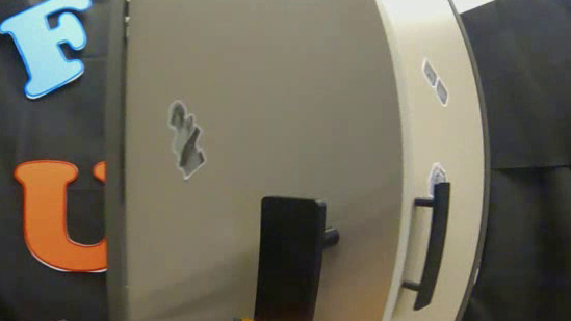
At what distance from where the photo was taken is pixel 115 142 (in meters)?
0.269

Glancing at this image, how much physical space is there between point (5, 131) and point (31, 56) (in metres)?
0.233

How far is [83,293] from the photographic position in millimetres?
636

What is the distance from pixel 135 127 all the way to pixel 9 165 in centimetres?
59.9

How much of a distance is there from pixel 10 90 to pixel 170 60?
66.7cm

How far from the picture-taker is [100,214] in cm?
67.6

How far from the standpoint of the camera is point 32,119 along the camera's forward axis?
24.34 inches

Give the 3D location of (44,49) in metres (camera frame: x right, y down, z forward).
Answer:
(-0.570, -0.341, 0.629)

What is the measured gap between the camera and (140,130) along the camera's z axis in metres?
0.265

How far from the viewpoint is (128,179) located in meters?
0.270

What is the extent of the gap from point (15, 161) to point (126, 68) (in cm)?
58.1

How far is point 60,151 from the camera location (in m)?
0.645

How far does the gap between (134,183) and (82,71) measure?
607 millimetres

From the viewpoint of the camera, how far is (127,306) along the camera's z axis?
0.263 meters

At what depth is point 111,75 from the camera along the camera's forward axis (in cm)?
27.0

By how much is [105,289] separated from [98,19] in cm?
80.1

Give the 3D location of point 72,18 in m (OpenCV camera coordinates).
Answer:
(-0.509, -0.444, 0.661)

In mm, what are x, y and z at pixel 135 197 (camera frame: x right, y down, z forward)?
(-128, 37, 264)
